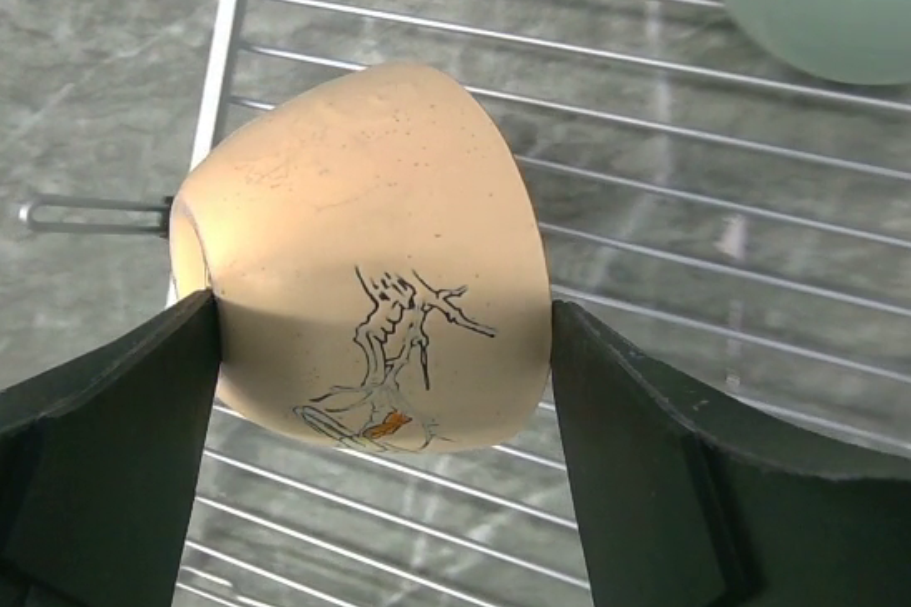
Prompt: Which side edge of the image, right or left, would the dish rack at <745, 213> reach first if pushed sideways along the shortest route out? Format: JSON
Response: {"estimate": "right"}

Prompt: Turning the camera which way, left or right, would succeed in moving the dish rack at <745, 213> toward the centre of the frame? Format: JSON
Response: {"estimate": "right"}

